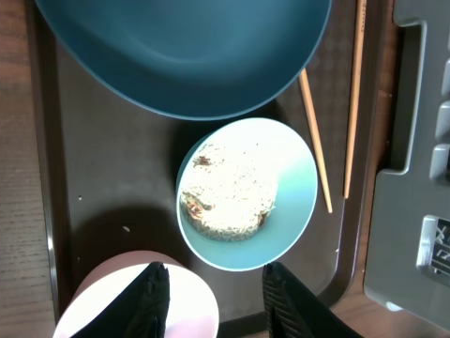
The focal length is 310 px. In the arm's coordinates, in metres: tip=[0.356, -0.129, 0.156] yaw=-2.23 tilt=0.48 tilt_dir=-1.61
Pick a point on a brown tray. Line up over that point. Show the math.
Brown tray: at (113, 146)
Where the gripper would land: (132, 177)
Offset right in the picture ~ -0.013 m
Offset up in the picture ~ 0.025 m
Picture right, in the arm's axes = (cos(yaw), sin(yaw)) = (cos(-2.23), sin(-2.23)) = (-0.612, -0.790)
Picture up, in the arm's axes = (-sin(yaw), cos(yaw)) = (0.790, -0.612)
Move = offset right * picture right + offset up * picture up = -0.013 * (-0.612, -0.790) + 0.025 * (0.790, -0.612) = (0.028, -0.005) m
Target = tip + move = (0.356, -0.129) + (0.028, -0.005) = (0.384, -0.134) m
Length of the move = sqrt(0.028**2 + (-0.005)**2) = 0.028 m
Lined up already (within 0.02 m)? 0.028 >= 0.02, so no
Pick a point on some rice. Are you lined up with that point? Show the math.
Rice: at (231, 184)
Where the gripper would land: (132, 177)
Offset right in the picture ~ 0.080 m
Offset up in the picture ~ -0.009 m
Picture right, in the arm's axes = (cos(yaw), sin(yaw)) = (cos(-2.23), sin(-2.23)) = (-0.612, -0.790)
Picture up, in the arm's axes = (-sin(yaw), cos(yaw)) = (0.790, -0.612)
Move = offset right * picture right + offset up * picture up = 0.080 * (-0.612, -0.790) + (-0.009) * (0.790, -0.612) = (-0.056, -0.058) m
Target = tip + move = (0.356, -0.129) + (-0.056, -0.058) = (0.300, -0.187) m
Length of the move = sqrt((-0.056)**2 + (-0.058)**2) = 0.081 m
Lined up (within 0.02 m)? 0.081 >= 0.02, so no
